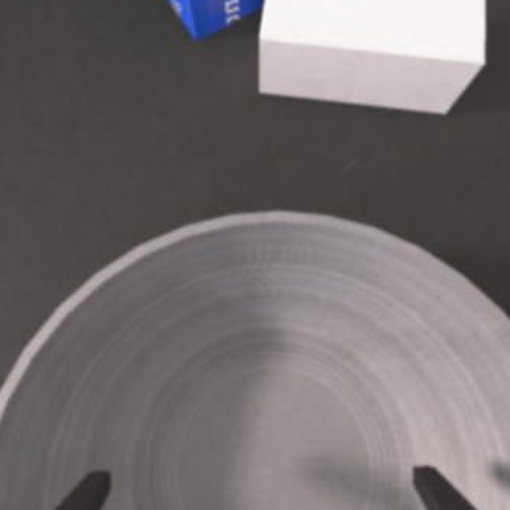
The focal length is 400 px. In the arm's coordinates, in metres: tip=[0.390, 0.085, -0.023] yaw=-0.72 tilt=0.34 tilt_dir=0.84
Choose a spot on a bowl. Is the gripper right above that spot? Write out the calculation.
Bowl: at (278, 472)
Going straight down, the gripper lands at: (260, 444)
Offset right in the image ~ 0.006 m
Offset up in the image ~ -0.010 m
Image right, in the arm's axes = (cos(yaw), sin(yaw)) = (cos(-0.72), sin(-0.72)) = (0.752, -0.659)
Image up, in the arm's axes = (-sin(yaw), cos(yaw)) = (0.659, 0.752)
Move = offset right * image right + offset up * image up = 0.006 * (0.752, -0.659) + (-0.010) * (0.659, 0.752) = (-0.002, -0.011) m
Goal = tip + move = (0.390, 0.085) + (-0.002, -0.011) = (0.388, 0.074) m
Distance to move = sqrt((-0.002)**2 + (-0.011)**2) = 0.011 m
Lined up (within 0.02 m)? 0.011 < 0.02, so yes
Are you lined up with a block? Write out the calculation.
Block: at (371, 33)
Going straight down, the gripper lands at: (260, 444)
Offset right in the image ~ 0.042 m
Offset up in the image ~ 0.138 m
Image right, in the arm's axes = (cos(yaw), sin(yaw)) = (cos(-0.72), sin(-0.72)) = (0.752, -0.659)
Image up, in the arm's axes = (-sin(yaw), cos(yaw)) = (0.659, 0.752)
Move = offset right * image right + offset up * image up = 0.042 * (0.752, -0.659) + 0.138 * (0.659, 0.752) = (0.123, 0.076) m
Goal = tip + move = (0.390, 0.085) + (0.123, 0.076) = (0.513, 0.161) m
Distance to move = sqrt(0.123**2 + 0.076**2) = 0.145 m
Lined up (within 0.02 m)? 0.145 >= 0.02, so no
